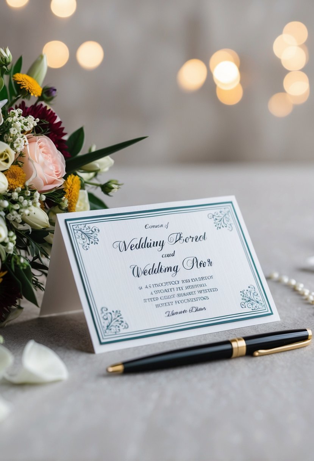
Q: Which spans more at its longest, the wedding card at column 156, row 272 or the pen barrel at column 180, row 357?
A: the wedding card
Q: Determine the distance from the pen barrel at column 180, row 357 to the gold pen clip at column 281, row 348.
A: 7.4cm
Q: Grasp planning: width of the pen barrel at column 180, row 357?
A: 1.0cm
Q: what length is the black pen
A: 13.3cm
